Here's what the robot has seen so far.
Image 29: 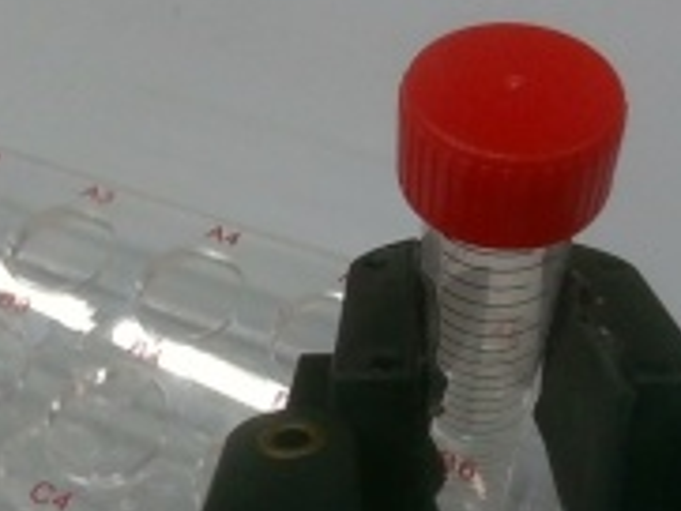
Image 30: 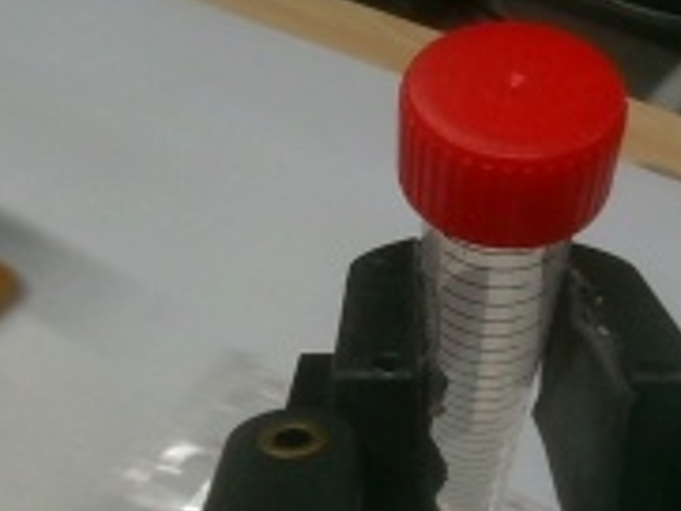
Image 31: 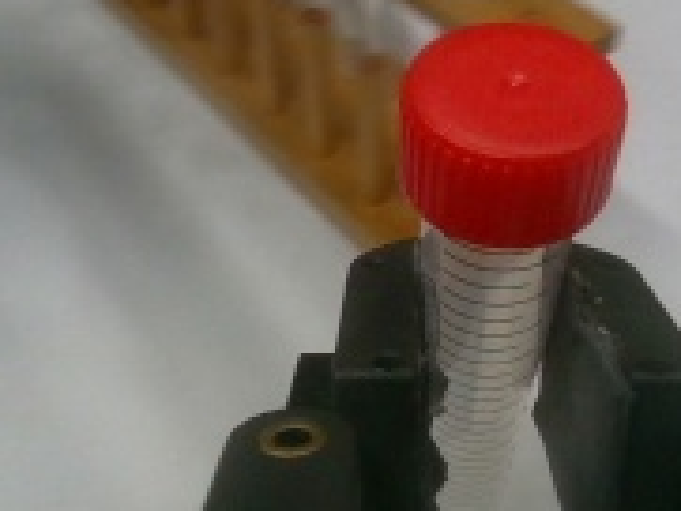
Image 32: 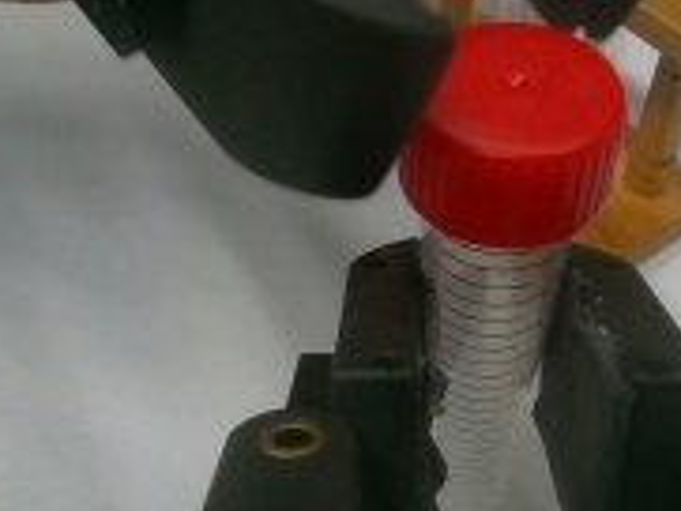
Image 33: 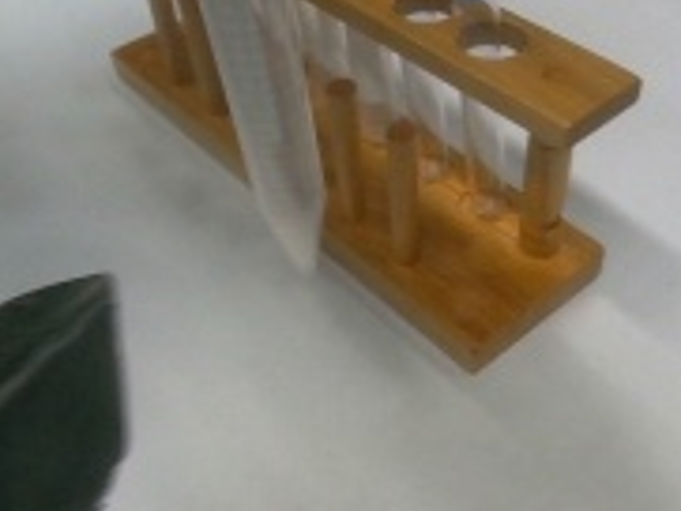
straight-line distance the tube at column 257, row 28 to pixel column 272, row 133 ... 2.3 cm.
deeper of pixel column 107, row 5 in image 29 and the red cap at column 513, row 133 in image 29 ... Pixel column 107, row 5 in image 29.
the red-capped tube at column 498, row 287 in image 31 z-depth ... 7.5 cm.
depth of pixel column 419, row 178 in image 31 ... 6.2 cm.
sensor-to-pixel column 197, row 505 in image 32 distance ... 21.9 cm.
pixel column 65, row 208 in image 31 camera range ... 30.7 cm.
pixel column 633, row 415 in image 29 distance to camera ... 7.1 cm.
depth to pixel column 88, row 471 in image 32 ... 22.7 cm.
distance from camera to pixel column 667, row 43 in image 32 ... 20.7 cm.
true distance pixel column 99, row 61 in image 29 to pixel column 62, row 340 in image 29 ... 16.8 cm.
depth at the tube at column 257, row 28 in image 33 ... 15.2 cm.
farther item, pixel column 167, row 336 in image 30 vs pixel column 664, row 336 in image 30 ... Pixel column 167, row 336 in image 30.
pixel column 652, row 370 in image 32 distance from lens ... 7.1 cm.
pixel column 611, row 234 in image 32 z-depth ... 25.2 cm.
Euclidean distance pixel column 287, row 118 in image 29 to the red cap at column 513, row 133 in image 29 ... 20.2 cm.
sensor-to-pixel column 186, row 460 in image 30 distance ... 29.3 cm.
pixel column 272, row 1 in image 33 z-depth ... 15.0 cm.
